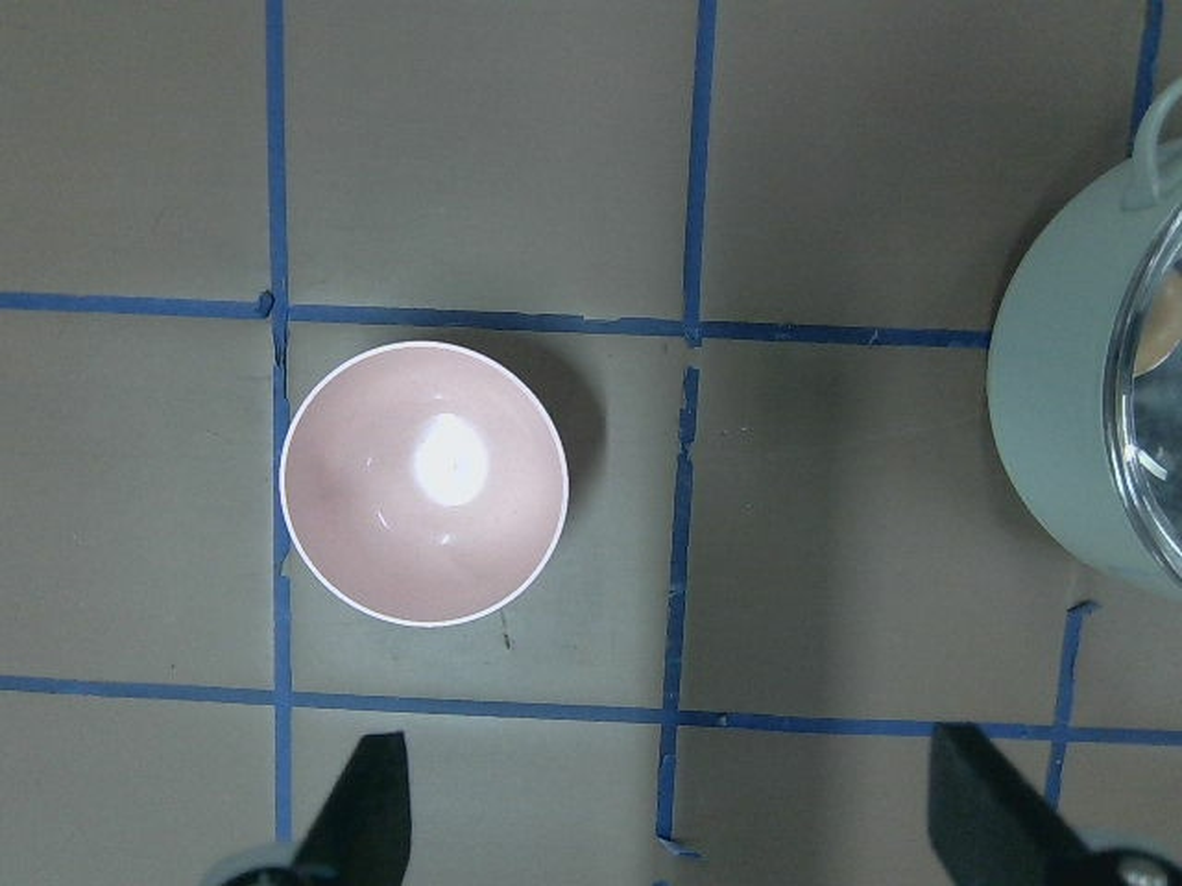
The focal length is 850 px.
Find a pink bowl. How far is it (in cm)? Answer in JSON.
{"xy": [425, 484], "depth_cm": 50.7}
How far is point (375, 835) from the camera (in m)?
0.125
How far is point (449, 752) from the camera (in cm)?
53.6
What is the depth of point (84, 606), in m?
0.528
